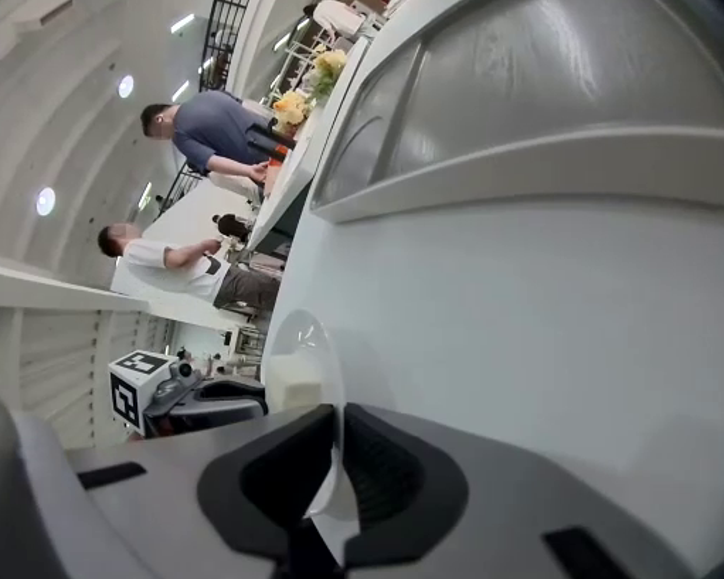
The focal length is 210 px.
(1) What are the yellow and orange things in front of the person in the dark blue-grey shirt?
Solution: They are flowers.
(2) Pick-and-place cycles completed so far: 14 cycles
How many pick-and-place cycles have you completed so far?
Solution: I have completed 14 cycles so far.
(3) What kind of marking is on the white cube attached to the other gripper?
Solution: Black-and-white square fiducial markers
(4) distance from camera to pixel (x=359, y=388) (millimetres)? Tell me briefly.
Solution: 139 mm.
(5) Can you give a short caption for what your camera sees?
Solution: Gripper at a white table, people working behind
